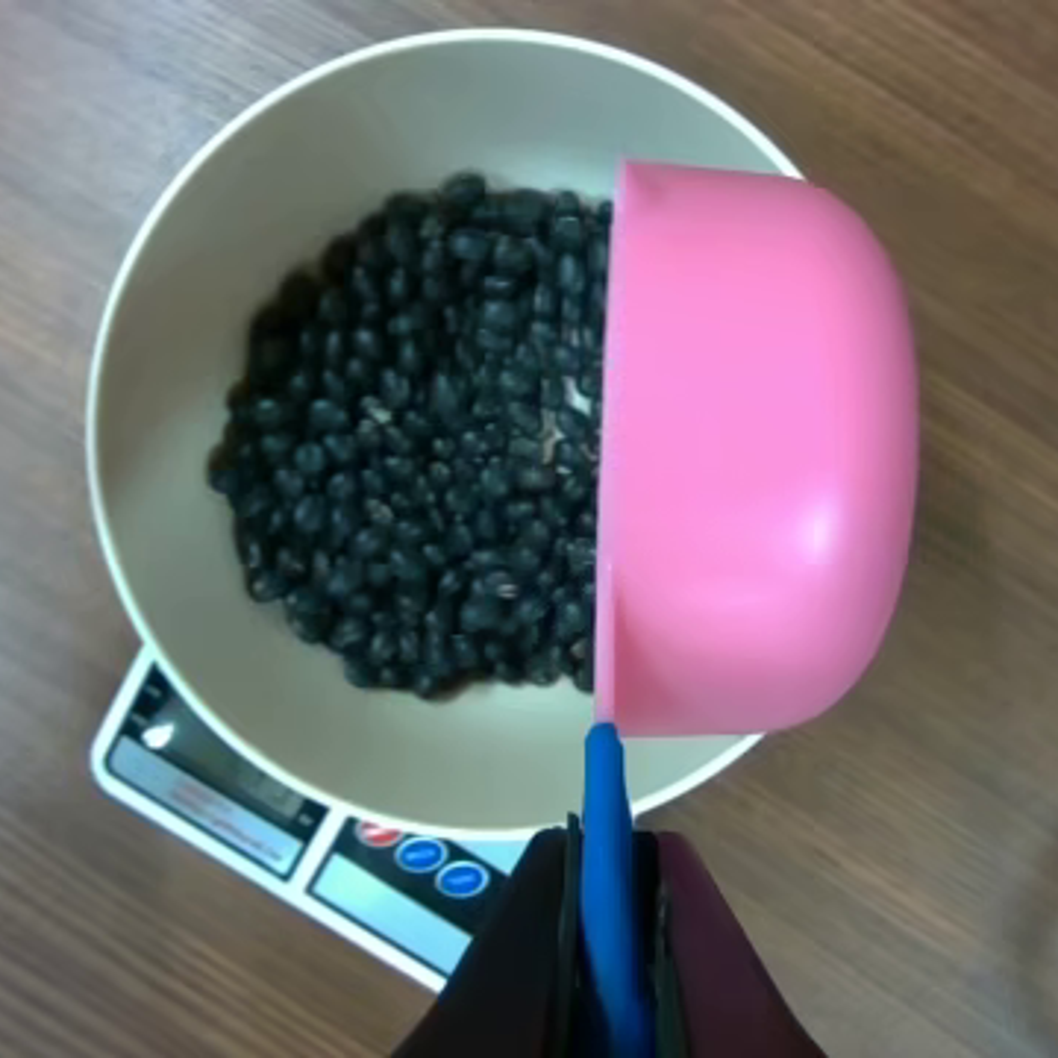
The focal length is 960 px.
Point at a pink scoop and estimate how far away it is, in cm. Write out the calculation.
Position in the image: (759, 430)
Edge pixels: (600, 446), (914, 462)
Size in pixels = √((914 - 600)² + (462 - 446)²) = 314 px
Actual size ≈ 3.7 cm
Distance = focal length × actual size / size in pixels = 960 × 3.7 / 314 = 11.3 cm
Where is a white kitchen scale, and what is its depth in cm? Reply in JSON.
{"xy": [395, 886], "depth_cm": 28.7}
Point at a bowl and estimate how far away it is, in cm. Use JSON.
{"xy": [518, 104], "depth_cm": 21.7}
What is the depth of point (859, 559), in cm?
10.8
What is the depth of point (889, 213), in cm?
29.5
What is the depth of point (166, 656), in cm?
20.0
